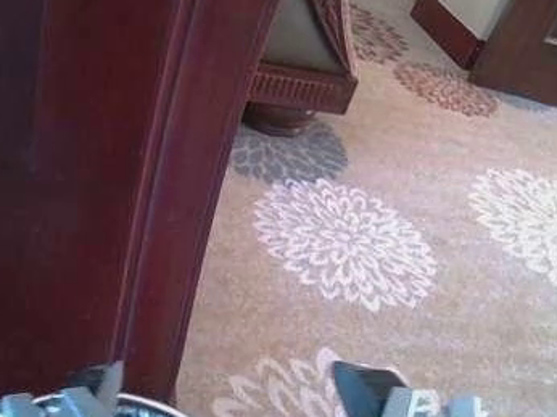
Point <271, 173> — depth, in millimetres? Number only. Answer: 1201
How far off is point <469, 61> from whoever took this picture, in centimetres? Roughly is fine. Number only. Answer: 195
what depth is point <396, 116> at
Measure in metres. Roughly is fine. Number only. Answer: 1.56
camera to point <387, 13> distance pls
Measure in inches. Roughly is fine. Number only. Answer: 86
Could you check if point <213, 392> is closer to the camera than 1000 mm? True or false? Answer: true
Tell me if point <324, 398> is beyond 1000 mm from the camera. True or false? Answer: false
